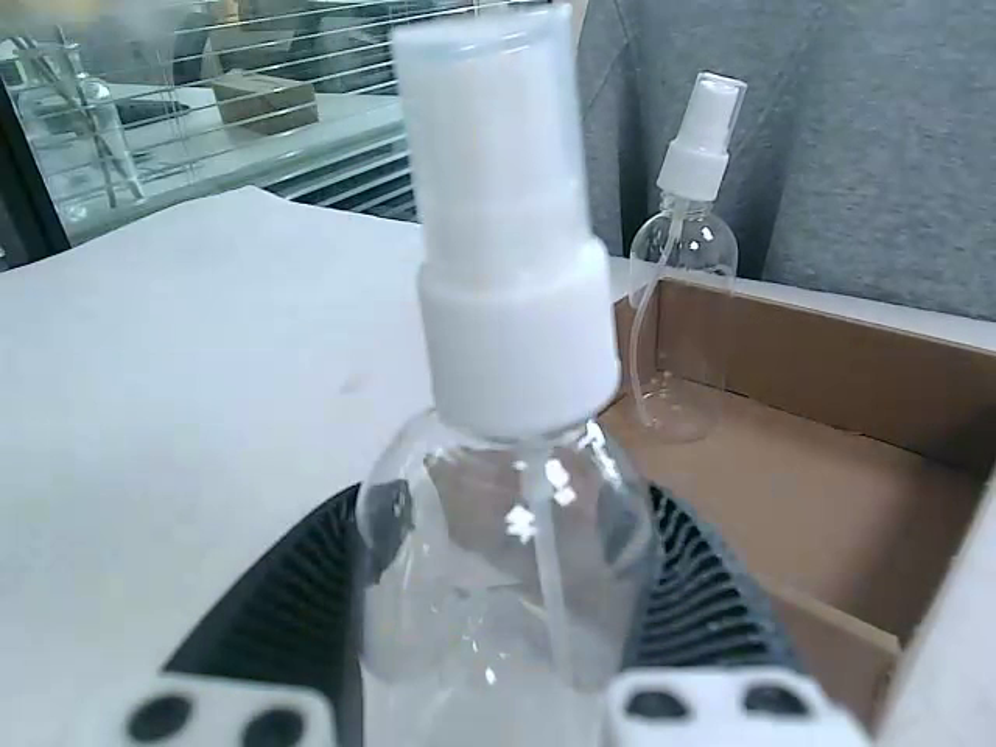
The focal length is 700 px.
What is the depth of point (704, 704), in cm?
7.7
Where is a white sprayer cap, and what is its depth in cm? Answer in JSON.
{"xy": [696, 159], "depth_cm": 26.3}
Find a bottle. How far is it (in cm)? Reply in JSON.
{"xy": [687, 240], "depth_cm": 28.4}
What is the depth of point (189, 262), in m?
0.570
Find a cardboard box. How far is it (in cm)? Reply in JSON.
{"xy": [845, 462], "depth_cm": 31.1}
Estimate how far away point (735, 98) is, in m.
0.254
